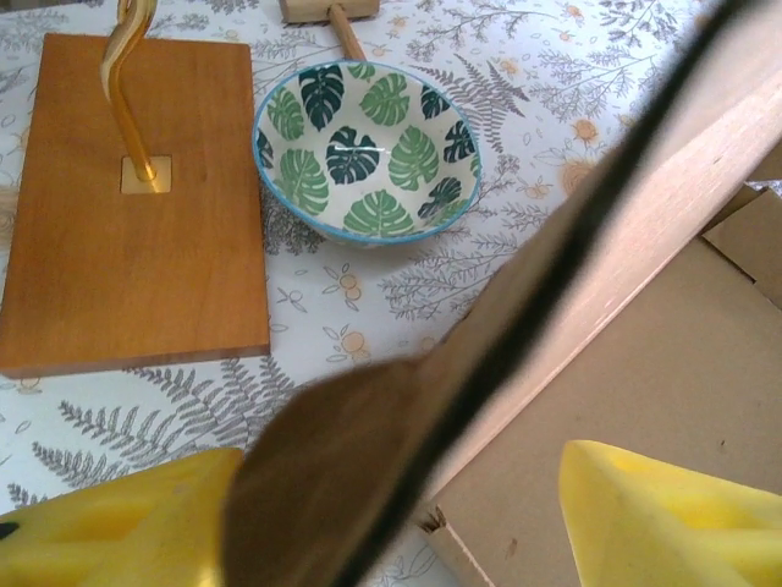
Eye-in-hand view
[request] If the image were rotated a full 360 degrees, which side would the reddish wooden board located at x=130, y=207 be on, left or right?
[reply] Left.
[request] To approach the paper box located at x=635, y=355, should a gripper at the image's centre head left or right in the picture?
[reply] Right.
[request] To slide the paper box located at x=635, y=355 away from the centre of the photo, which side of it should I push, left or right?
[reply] Left.
